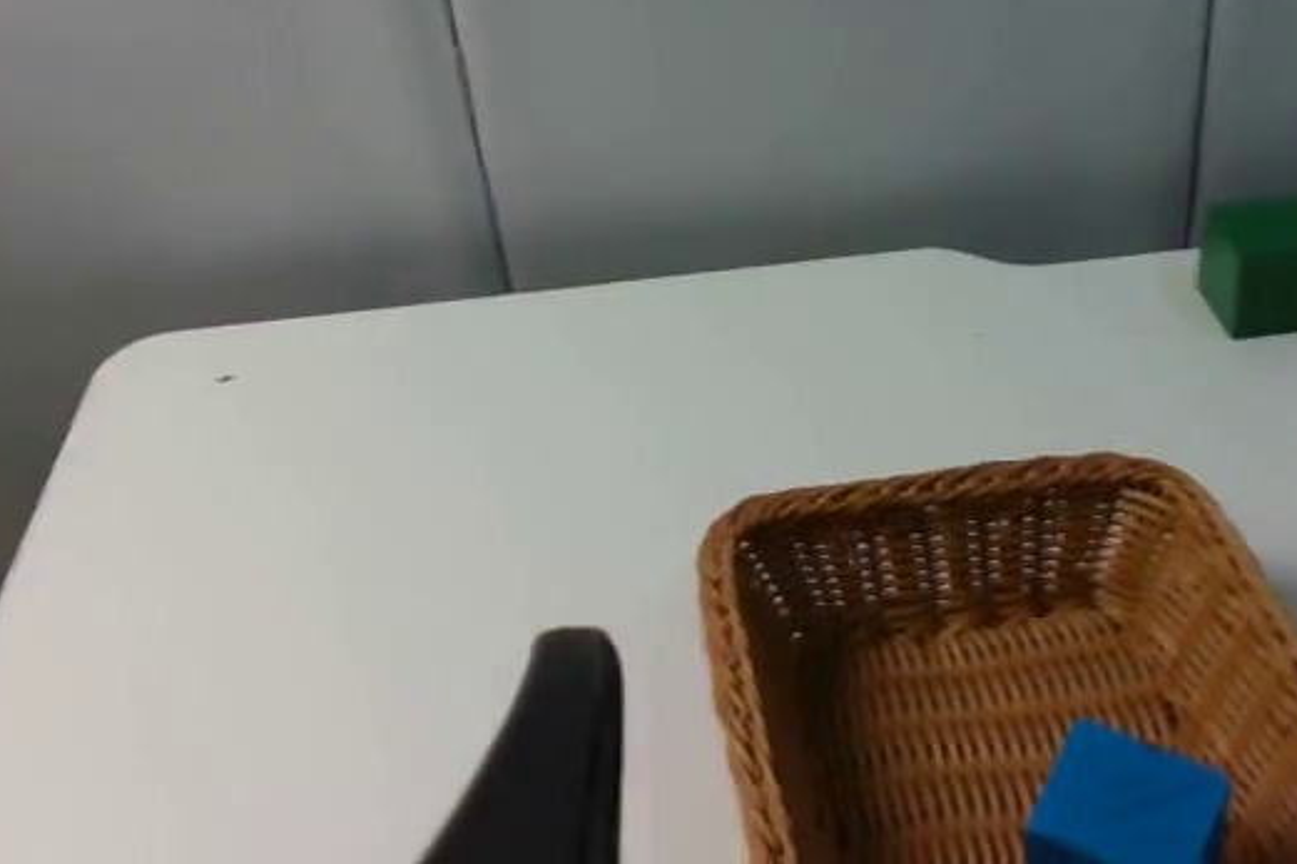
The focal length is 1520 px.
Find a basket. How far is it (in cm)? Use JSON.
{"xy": [972, 663], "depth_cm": 61.0}
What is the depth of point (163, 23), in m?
0.873
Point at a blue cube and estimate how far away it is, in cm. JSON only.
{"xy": [1126, 802], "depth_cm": 48.5}
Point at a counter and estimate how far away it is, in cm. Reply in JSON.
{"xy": [397, 491], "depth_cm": 76.7}
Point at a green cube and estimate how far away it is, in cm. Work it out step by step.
Pixel: (1273, 270)
Edge pixels: (1264, 196), (1274, 336)
Size in pixels = √((1274 − 1264)² + (336 − 196)²) = 140 px
True size ≈ 7.1 cm
Distance from the camera = focal length × true size / size in pixels = 1520 × 7.1 / 140 = 77.1 cm
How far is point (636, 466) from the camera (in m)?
0.757
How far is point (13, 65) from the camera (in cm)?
89.4
